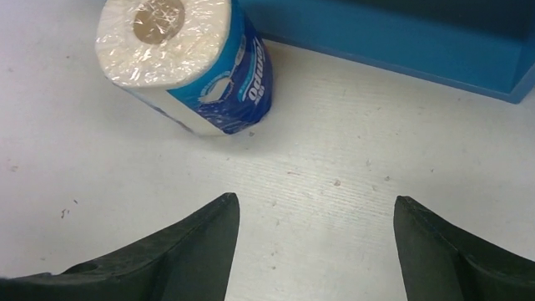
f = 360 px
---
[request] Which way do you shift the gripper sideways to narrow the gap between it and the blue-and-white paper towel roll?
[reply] left
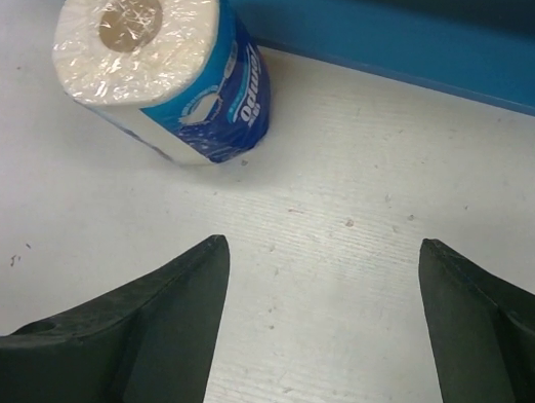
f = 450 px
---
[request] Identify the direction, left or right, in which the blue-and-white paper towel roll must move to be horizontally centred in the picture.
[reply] right
